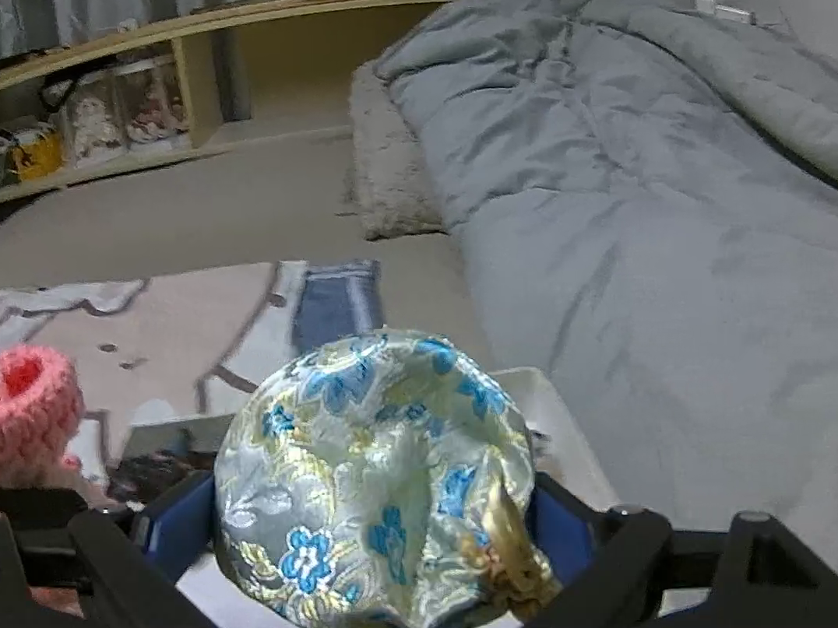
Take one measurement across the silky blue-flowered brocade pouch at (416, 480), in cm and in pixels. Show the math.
Physical size ≈ 7.2 cm
Edges: (216, 515), (533, 460)
Size in the image = √((533 - 216)² + (515 - 460)²) = 322 px
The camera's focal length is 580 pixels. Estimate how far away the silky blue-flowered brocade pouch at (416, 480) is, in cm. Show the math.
Depth = focal length × physical size / size in the image = 580 × 7.2 / 322 = 13.0 cm
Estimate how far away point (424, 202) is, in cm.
78.2
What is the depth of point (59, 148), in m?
1.197
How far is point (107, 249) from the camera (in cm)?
83.4
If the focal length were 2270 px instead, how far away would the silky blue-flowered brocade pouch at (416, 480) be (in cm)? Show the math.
Depth = focal length × physical size / size in the image = 2270 × 7.2 / 322 = 50.8 cm
